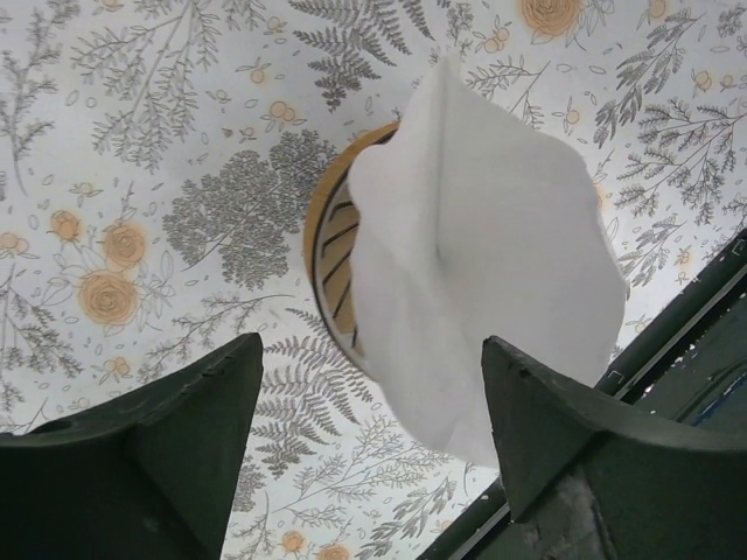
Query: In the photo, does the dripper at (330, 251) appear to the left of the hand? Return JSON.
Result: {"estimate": true}
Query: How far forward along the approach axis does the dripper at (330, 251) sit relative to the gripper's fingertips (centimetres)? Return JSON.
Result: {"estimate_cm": 4}
